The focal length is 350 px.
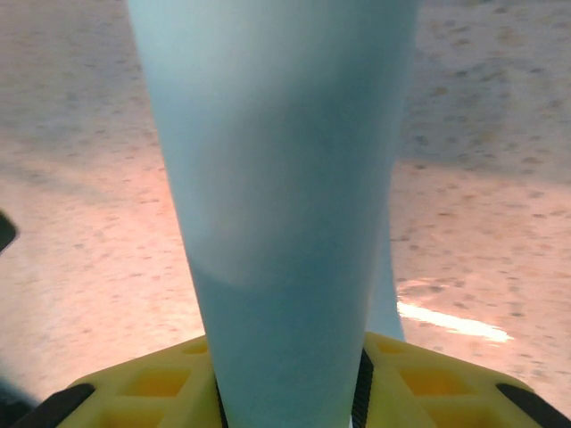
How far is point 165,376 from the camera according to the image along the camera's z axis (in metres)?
0.07

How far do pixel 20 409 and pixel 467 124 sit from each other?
49.2 centimetres

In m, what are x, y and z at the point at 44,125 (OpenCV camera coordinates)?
(-0.164, -0.062, 0.234)

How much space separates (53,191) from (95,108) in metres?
0.08

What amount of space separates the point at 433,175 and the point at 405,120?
2.5 cm

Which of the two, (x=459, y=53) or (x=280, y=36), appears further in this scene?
(x=459, y=53)

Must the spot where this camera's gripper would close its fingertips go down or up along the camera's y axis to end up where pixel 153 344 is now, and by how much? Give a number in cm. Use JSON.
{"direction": "down", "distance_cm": 5.6}

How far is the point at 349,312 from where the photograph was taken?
2.37 inches

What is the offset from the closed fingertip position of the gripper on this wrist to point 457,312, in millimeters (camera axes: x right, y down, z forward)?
(74, 7, 60)

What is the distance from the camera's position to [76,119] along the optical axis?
0.718 feet

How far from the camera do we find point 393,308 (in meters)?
0.17

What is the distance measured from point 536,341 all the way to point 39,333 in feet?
1.23

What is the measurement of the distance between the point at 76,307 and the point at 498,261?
294 millimetres

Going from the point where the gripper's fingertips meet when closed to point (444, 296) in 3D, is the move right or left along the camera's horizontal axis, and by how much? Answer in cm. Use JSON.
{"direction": "right", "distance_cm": 6.8}

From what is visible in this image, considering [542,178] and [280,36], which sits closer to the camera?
[280,36]

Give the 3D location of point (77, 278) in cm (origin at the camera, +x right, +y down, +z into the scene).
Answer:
(-16.1, 4.7, 26.6)

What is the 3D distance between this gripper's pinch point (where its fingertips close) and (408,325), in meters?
0.09

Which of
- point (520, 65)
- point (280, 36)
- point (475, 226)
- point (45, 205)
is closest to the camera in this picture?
point (280, 36)

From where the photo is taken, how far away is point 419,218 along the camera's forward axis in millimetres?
149

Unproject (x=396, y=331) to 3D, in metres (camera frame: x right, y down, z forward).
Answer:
(0.053, 0.055, 0.167)

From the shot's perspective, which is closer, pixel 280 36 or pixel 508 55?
pixel 280 36

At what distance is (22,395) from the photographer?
14.49 inches

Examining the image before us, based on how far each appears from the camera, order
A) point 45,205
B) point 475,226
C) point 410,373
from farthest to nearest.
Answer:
point 45,205 > point 475,226 > point 410,373

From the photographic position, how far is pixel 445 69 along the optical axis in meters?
0.13

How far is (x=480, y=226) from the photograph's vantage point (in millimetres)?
140

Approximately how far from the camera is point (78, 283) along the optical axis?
0.876 ft

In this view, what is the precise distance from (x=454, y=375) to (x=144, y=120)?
19.2cm
